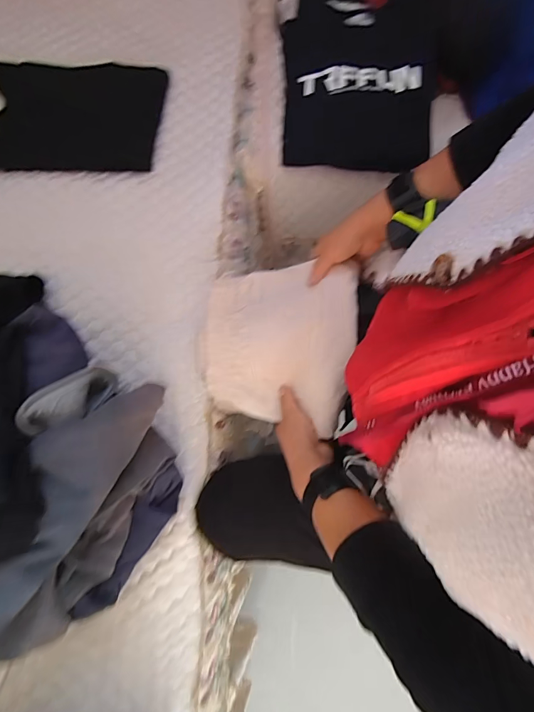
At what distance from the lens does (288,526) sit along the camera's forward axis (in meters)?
0.523

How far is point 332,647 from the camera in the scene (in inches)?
61.39

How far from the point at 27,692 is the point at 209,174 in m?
0.792

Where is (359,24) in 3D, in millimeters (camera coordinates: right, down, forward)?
(162, -582, 623)

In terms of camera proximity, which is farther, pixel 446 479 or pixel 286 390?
pixel 286 390

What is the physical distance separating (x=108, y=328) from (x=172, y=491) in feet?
0.911

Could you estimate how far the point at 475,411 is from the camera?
193mm

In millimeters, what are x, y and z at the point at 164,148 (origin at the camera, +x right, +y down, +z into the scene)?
(-187, -384, 683)

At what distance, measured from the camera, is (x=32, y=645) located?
441mm

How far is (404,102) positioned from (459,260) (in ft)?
1.646

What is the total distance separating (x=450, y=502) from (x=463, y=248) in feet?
0.513

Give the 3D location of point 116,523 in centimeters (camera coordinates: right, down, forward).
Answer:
(-18.5, 20.5, 48.0)

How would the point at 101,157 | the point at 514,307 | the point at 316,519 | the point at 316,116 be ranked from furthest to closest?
the point at 101,157 > the point at 316,116 > the point at 316,519 > the point at 514,307

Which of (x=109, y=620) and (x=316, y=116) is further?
(x=316, y=116)

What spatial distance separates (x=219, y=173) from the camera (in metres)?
0.638

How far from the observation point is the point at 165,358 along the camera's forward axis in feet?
1.944

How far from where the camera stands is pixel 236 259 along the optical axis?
2.105 feet

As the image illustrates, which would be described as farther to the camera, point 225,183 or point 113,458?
point 225,183

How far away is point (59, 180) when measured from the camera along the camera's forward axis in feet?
2.228

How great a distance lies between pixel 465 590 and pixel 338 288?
358 mm

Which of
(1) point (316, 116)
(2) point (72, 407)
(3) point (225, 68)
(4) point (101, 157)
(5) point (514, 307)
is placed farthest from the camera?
(4) point (101, 157)

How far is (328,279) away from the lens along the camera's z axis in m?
0.497

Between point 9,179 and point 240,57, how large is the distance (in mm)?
493
